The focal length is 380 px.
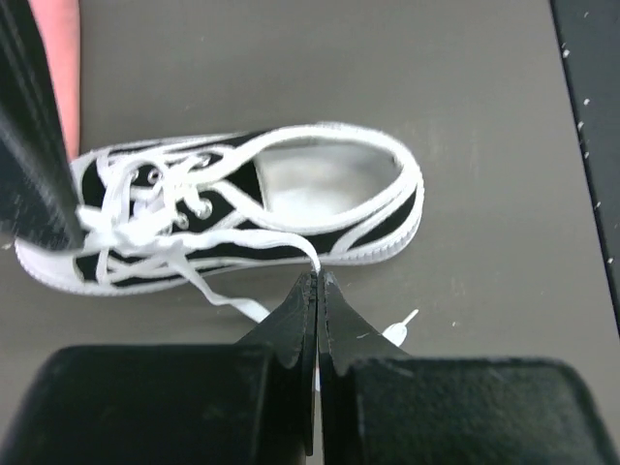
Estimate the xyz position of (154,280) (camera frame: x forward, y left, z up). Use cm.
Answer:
(21.1, 9.0, -2.7)

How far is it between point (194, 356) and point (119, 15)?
13.21 inches

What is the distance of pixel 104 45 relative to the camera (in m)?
0.28

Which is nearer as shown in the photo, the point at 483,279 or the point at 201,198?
the point at 201,198

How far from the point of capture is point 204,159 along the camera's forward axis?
0.18 meters

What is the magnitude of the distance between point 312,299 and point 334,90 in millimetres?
197

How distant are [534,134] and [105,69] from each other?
31.2 centimetres

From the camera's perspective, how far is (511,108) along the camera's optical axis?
0.26 meters

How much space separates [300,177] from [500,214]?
136 millimetres

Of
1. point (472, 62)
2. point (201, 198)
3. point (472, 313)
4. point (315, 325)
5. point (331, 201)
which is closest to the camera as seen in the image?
point (315, 325)

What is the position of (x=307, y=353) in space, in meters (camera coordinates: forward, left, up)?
(0.079, 0.002, -0.025)

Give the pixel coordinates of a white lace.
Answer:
(282, 243)

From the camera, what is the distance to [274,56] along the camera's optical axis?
0.27 meters

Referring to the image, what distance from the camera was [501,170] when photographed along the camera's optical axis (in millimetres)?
255

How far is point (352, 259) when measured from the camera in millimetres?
215

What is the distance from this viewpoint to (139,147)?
0.23 meters

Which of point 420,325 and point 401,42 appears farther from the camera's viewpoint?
point 401,42

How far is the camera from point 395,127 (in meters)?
0.26
